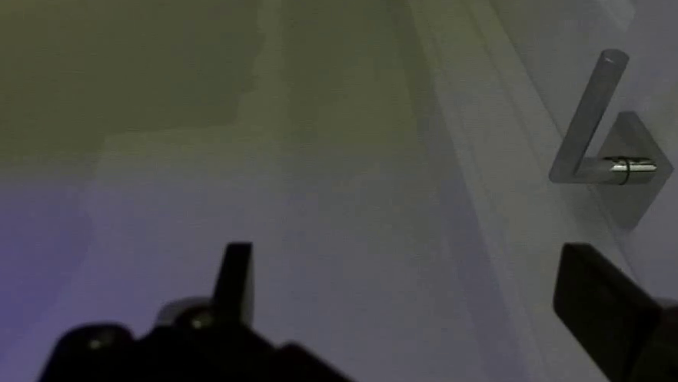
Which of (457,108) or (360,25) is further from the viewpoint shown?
(360,25)

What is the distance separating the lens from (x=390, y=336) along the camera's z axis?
1.840 feet

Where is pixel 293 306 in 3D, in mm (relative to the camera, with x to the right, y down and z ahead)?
(-48, 120, 582)

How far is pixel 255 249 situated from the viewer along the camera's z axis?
0.640 meters

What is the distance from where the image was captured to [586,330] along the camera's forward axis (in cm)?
14.8

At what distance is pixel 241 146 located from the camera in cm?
76.2

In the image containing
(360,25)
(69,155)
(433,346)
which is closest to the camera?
(433,346)

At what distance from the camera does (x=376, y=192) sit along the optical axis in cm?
71.1

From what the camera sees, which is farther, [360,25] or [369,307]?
[360,25]

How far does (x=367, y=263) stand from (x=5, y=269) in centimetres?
40.3

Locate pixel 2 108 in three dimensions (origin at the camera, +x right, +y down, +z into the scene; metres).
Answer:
(-0.489, -0.121, 0.790)

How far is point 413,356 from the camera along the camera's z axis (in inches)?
21.50

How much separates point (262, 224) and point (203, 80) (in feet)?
1.037

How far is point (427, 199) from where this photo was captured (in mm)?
702

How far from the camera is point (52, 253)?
62.2 centimetres

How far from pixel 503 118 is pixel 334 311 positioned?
0.288 meters

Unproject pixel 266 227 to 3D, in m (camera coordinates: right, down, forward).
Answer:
(-0.087, 0.043, 0.663)

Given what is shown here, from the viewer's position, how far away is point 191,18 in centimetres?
99.7

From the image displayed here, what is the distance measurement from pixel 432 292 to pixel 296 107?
363mm

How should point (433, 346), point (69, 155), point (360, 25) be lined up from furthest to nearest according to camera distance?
point (360, 25), point (69, 155), point (433, 346)

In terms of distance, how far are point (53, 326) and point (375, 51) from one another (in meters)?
0.645

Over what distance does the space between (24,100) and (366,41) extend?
21.64 inches
